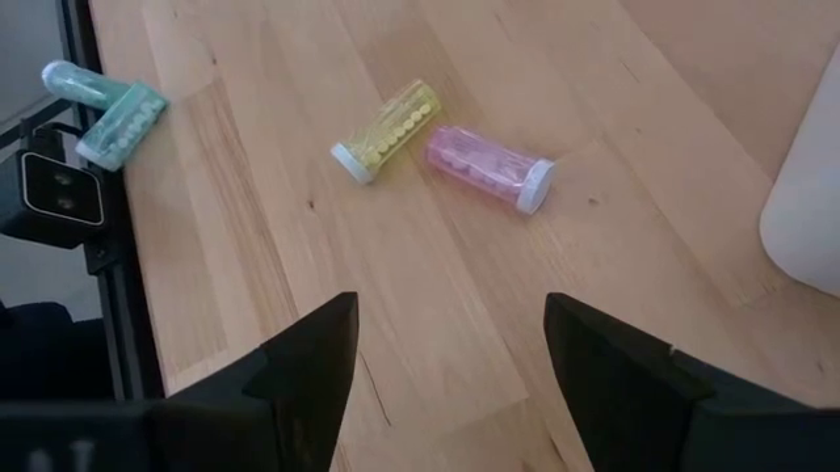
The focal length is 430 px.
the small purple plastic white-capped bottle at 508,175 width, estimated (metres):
0.022
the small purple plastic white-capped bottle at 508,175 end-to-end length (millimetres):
64
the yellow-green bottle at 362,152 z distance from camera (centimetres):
22.9
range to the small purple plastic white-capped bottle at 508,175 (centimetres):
20.5
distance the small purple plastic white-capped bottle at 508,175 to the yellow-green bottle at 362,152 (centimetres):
7.9
